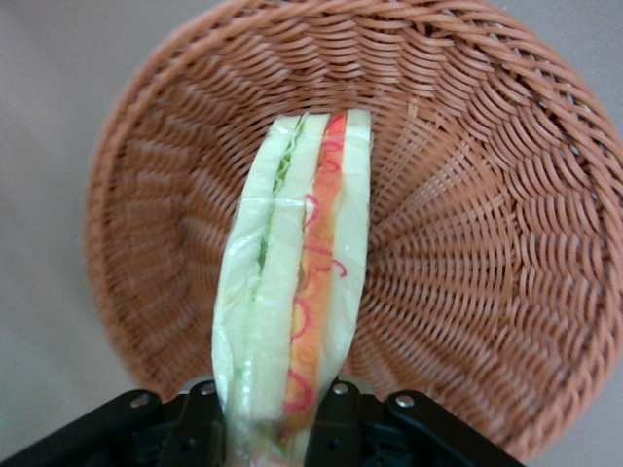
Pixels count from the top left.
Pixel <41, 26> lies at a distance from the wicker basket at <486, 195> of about 30.8 cm.
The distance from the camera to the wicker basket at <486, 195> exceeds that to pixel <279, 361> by 9.7 cm.
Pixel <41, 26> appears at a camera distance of 25.4 cm.
